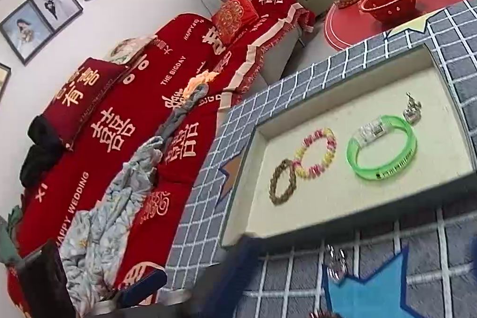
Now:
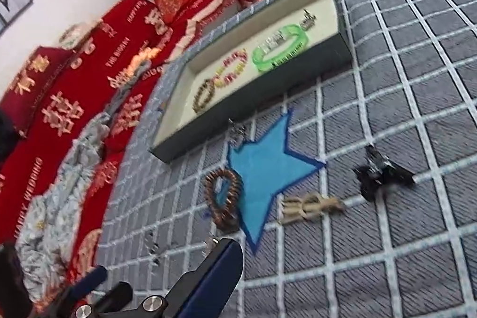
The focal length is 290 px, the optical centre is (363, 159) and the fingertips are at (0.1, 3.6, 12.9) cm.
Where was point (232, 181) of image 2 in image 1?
out of view
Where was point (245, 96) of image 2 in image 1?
[347, 221]
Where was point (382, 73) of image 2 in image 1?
out of view
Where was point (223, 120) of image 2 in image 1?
[315, 237]
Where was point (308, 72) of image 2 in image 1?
[427, 202]
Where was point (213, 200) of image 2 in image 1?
out of view
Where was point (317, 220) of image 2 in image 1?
out of view
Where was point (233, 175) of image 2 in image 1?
out of view
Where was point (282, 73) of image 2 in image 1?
[396, 205]
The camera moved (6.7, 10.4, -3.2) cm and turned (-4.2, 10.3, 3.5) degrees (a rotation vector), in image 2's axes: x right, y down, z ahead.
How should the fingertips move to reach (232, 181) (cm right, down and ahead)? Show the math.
In image 1: out of view, so can't triangulate
Depth ≈ 23.7 cm
Right of the camera ≈ -11.6 cm
Down from the camera ≈ 1.9 cm
Offset = (right, down, depth) - fingertips = (-11.6, 1.9, 23.7) - (0.1, 3.6, 12.9) = (-11.7, -1.7, 10.8) cm
Between the fingers? no
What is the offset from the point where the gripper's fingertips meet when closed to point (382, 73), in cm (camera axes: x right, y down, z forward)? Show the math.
In image 1: out of view, so can't triangulate
Depth ≈ 24.6 cm
Right of the camera ≈ 1.7 cm
Down from the camera ≈ -7.5 cm
Offset = (right, down, depth) - fingertips = (1.7, -7.5, 24.6) - (0.1, 3.6, 12.9) = (1.6, -11.1, 11.7) cm
Between the fingers? no
